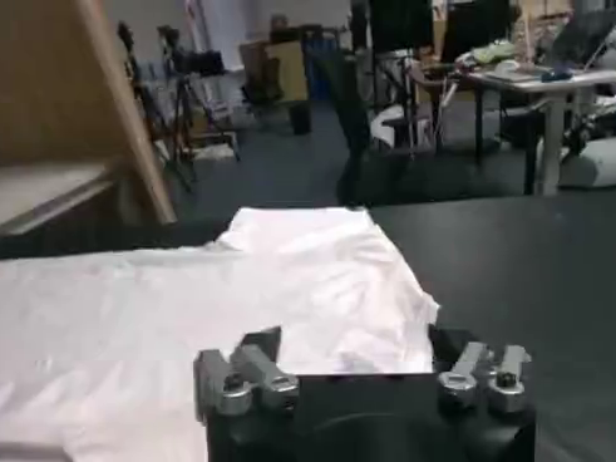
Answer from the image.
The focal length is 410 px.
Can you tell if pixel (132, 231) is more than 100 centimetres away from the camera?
No.
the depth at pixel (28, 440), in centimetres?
I'd say 26.4 centimetres.
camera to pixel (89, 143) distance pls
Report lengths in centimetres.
The camera is 149.2 centimetres from pixel (89, 143).
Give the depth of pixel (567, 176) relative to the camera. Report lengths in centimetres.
I'd estimate 232.5 centimetres.
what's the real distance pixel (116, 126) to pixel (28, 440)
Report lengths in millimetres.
The distance is about 1391 millimetres.
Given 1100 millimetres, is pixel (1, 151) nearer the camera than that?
No.
